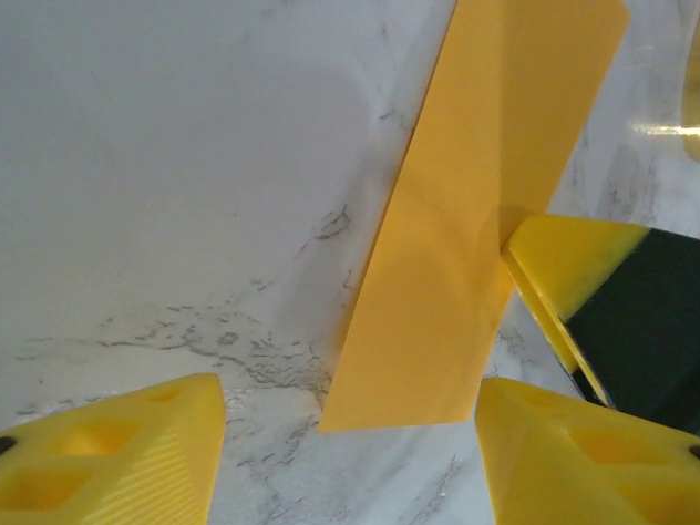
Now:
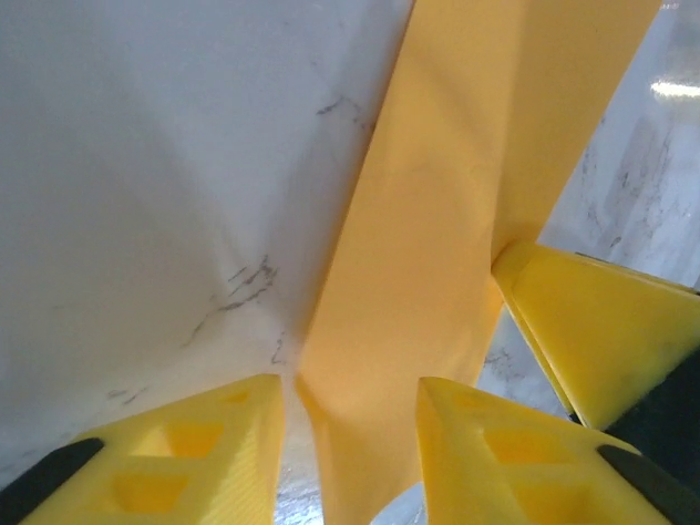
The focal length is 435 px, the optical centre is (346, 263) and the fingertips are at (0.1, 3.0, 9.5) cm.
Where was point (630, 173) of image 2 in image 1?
[619, 191]
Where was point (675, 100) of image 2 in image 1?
[655, 132]
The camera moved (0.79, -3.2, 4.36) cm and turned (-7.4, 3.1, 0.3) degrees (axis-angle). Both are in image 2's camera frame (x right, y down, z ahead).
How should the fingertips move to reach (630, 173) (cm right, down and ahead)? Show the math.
Match in image 1: (619, 191)
Lens distortion: small
With the camera's turn undone = (619, 191) rotated by (7.4, -3.1, -0.3) degrees = (594, 134)
Shift in y = 134 - 173 = -39 px
Pixels from centre = 134 - 263 = -129 px
Depth = (focal length * move down - pixels from centre * move ahead) / shift = (435 * (-3.2) - (-129) * 4.36) / (-39) = (-1392 - (-562.44)) / (-39) = -829.56 / (-39) = 21.3 cm
Right of the camera: about 14.1 cm
Down from the camera: about -4.5 cm
From the fingertips = (right, down, depth) - fingertips = (14.1, -4.5, 21.3) - (0.1, 3.0, 9.5) = (14.0, -7.5, 11.8) cm
If I closed now, would that point be between the fingertips? no
